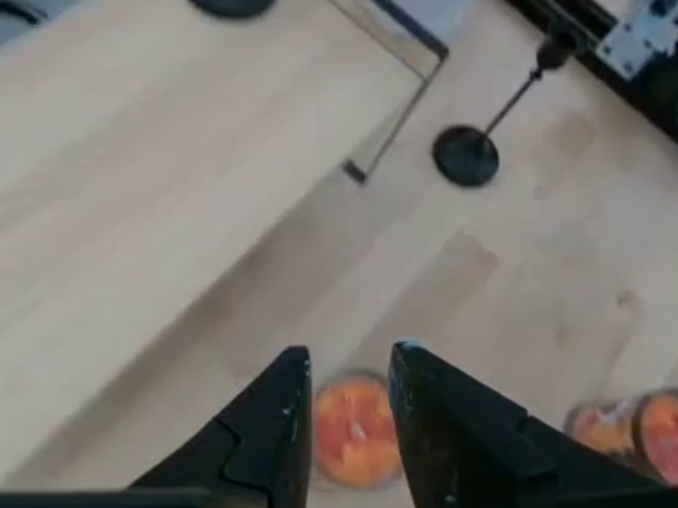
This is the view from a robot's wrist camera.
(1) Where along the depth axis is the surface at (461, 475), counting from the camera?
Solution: 0.073 m
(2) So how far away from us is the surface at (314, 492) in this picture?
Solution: 0.430 m
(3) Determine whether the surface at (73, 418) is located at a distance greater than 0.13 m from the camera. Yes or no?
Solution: yes
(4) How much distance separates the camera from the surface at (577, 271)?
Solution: 0.580 m
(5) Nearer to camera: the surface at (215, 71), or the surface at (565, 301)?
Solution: the surface at (215, 71)
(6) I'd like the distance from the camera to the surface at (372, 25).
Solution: 0.421 m
